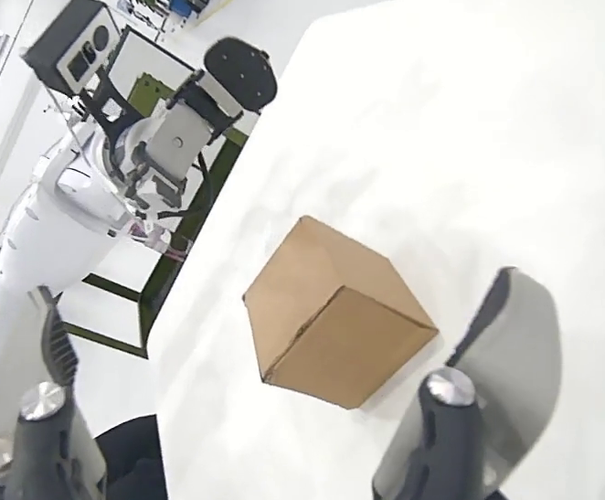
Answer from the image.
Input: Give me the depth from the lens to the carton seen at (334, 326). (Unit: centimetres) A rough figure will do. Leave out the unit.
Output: 25
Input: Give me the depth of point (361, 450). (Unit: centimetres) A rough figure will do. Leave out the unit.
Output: 28
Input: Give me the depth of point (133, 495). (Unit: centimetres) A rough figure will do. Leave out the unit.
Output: 70
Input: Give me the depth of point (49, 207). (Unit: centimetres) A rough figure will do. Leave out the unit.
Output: 42
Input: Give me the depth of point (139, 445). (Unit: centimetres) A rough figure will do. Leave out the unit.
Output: 79
